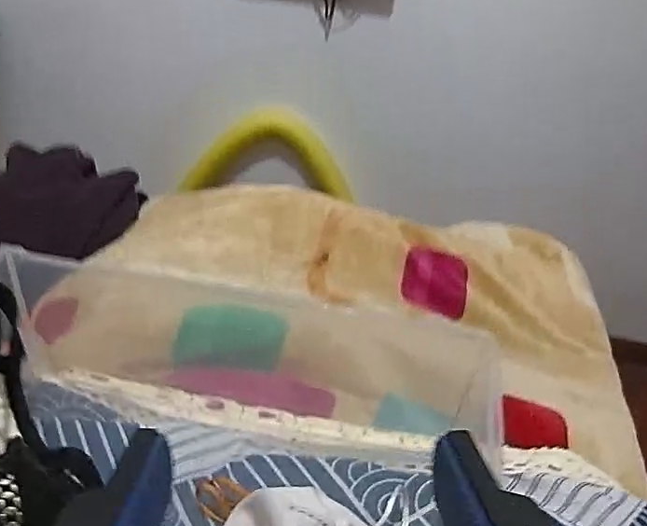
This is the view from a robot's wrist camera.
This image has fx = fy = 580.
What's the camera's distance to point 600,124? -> About 138.8 centimeters from the camera.
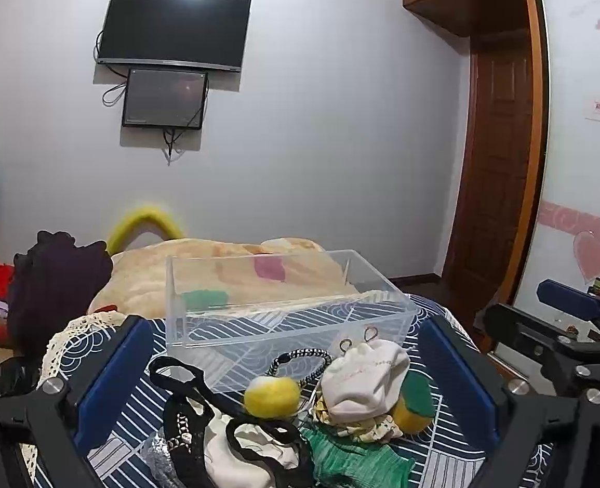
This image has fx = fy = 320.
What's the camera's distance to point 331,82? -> About 166.0 centimeters from the camera.
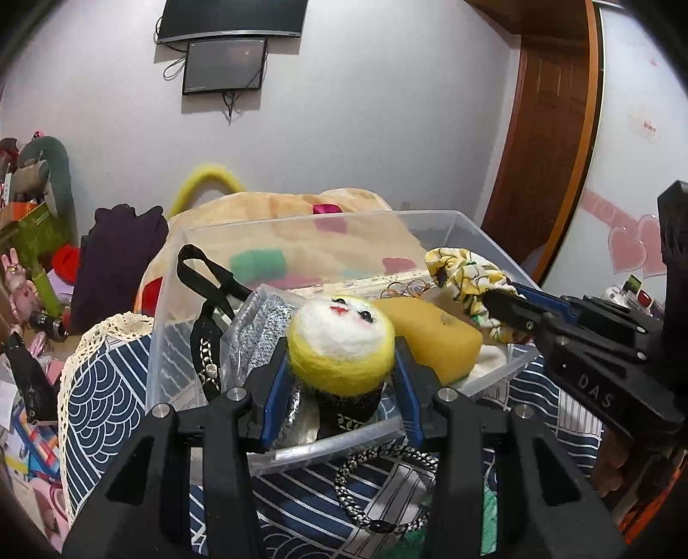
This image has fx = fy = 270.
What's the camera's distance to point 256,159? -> About 125.8 centimeters from the camera.
